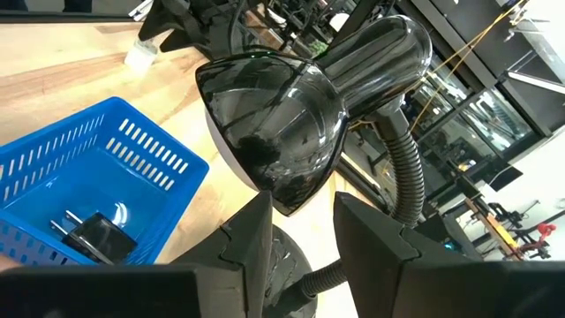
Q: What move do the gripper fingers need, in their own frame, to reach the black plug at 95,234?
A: Travel 6.1 inches to the left, 3.1 inches down and 3.6 inches forward.
